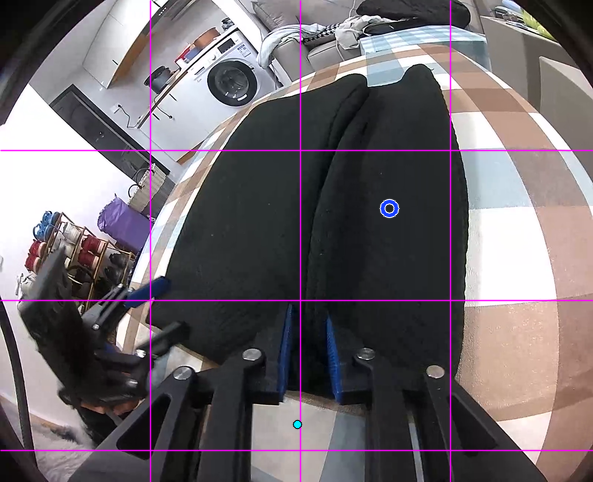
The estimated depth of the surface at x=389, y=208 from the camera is 0.129 m.
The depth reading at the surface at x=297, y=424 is 0.104 m.
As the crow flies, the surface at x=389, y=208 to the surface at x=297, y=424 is 0.139 m.
